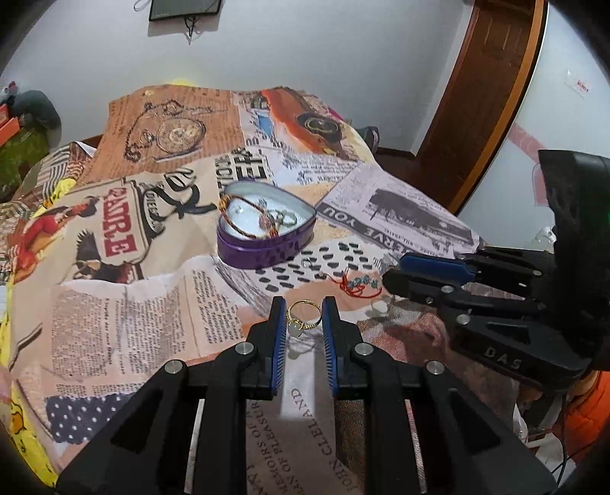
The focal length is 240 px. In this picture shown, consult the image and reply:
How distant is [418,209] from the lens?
12.96 inches

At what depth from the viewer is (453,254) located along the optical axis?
0.845ft

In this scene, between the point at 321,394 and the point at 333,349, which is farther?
the point at 321,394

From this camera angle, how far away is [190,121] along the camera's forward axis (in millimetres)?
490

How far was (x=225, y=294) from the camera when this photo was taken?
174mm

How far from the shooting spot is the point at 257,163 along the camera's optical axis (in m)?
0.32

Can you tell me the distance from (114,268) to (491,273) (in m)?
0.33

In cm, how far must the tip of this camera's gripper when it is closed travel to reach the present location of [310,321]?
4.5

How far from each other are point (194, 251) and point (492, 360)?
23.2 cm

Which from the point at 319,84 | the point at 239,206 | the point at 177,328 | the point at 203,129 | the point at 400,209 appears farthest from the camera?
the point at 319,84

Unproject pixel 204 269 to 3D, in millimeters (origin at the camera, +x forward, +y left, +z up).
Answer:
(186, 87, -21)

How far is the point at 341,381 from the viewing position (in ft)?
0.22

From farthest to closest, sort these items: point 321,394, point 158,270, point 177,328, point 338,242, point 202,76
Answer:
1. point 202,76
2. point 338,242
3. point 158,270
4. point 177,328
5. point 321,394

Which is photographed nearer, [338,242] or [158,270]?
[158,270]

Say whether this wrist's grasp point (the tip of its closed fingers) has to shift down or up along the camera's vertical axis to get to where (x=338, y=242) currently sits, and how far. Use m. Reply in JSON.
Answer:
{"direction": "up", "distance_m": 0.038}

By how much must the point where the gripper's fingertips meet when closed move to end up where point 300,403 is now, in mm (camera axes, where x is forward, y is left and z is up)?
(-12, 3, -61)

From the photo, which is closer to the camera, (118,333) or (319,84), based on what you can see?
(118,333)

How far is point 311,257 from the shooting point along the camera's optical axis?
0.23m

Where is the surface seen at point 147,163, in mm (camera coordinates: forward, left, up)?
(395, 338, 175)

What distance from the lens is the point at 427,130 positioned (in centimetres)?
180.2

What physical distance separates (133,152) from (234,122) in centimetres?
26.3

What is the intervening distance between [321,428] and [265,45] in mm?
1587

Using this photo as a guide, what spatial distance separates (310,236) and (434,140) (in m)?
2.13

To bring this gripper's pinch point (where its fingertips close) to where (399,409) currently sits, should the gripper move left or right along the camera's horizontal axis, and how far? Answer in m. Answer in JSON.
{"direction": "right", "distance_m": 0.027}

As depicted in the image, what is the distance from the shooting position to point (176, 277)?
183 mm

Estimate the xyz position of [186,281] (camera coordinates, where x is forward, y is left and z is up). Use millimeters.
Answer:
(173, 98, -30)

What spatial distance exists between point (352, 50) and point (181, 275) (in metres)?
1.72
